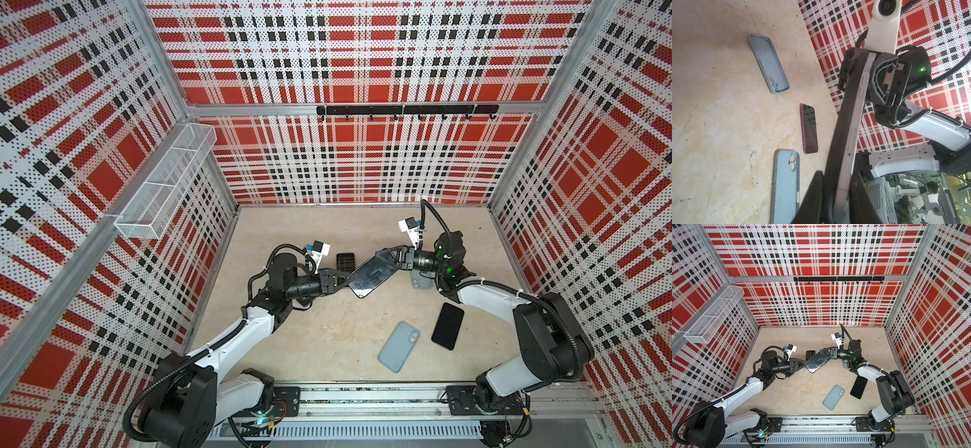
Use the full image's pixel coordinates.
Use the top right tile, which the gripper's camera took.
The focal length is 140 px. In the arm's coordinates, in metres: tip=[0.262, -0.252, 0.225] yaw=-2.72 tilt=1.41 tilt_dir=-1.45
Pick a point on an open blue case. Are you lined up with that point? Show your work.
Open blue case: at (768, 63)
Where the gripper would land if it went straight down: (676, 210)
Gap right in the image ≈ 0.007 m
Gap up in the image ≈ 0.297 m
Image right, in the arm's axes = (cos(yaw), sin(yaw)) = (cos(-2.72), sin(-2.72)) = (-0.912, -0.409)
Image up, in the arm's axes = (-sin(yaw), cos(yaw)) = (0.409, -0.912)
Move = gap right × image right + gap up × image up = 0.007 × (-0.912, -0.409) + 0.297 × (0.409, -0.912) = (0.115, -0.274) m
New position = tip + move = (0.262, -0.252) + (0.115, -0.274) = (0.377, -0.526) m
Distance to move = √(0.115² + (-0.274)²) = 0.297 m
Lined up (within 0.02 m)? 0.297 ≥ 0.02, so no
